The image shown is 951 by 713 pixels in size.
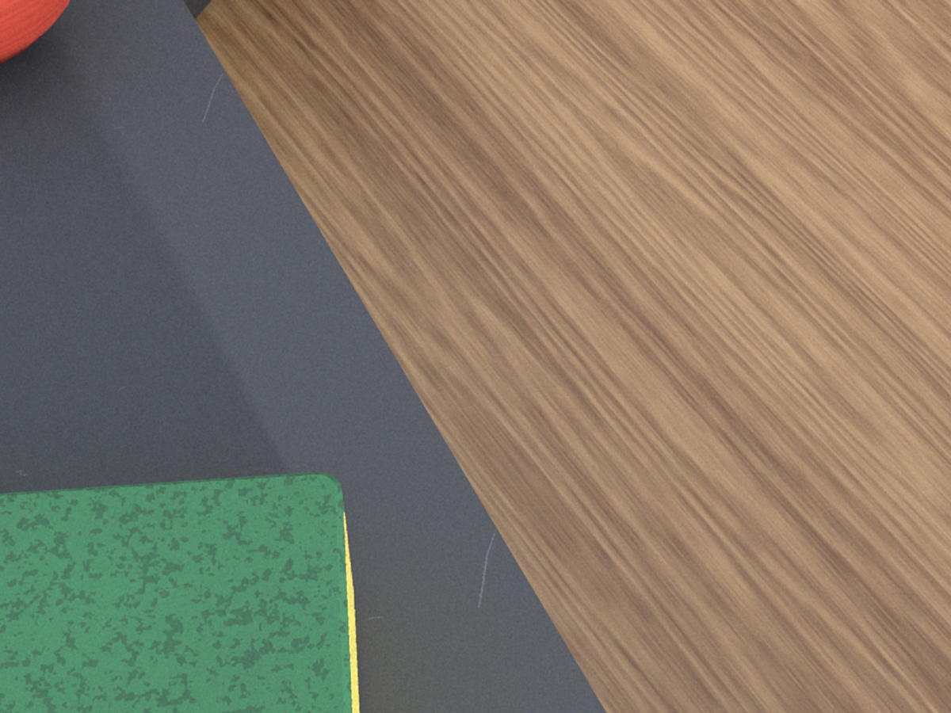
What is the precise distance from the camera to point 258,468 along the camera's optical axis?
0.890ft

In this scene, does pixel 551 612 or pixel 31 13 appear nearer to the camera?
pixel 31 13

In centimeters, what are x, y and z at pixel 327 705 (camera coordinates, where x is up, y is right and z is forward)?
(-4.8, -2.0, 20.6)

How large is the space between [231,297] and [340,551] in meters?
0.088

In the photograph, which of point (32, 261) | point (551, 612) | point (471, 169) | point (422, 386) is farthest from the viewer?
point (471, 169)

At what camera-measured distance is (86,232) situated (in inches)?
11.90

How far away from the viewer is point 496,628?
0.254m

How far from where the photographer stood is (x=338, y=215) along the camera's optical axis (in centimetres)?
52.9

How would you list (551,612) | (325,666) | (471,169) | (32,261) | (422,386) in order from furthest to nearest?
(471,169)
(422,386)
(551,612)
(32,261)
(325,666)

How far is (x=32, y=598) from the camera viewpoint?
21.4cm

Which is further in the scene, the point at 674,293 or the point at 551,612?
the point at 674,293

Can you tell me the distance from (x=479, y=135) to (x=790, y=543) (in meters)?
0.192

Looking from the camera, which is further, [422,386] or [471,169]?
[471,169]

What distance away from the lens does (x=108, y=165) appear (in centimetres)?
31.2

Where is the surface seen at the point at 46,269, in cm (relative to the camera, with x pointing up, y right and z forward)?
(1.7, -8.5, 29.7)

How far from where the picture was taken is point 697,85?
569 mm

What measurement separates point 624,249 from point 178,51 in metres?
0.226

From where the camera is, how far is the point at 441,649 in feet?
0.826

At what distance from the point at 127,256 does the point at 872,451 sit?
0.269 metres

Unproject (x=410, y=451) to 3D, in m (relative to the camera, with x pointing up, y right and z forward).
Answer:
(-0.017, -0.012, 0.274)

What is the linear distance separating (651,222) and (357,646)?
1.002 ft

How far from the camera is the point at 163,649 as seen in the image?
0.210m

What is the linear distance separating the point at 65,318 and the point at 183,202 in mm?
36
